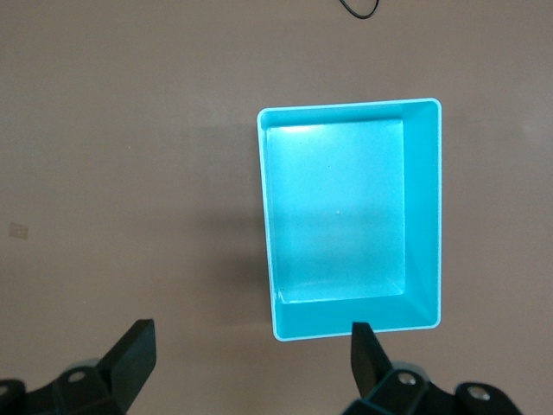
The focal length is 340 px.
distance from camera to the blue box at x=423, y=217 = 19.5 in
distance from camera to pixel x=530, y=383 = 23.7 in
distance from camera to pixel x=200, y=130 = 20.7 in
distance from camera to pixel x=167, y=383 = 22.8 in
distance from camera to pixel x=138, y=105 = 20.4 in
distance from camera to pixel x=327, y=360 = 22.9 in
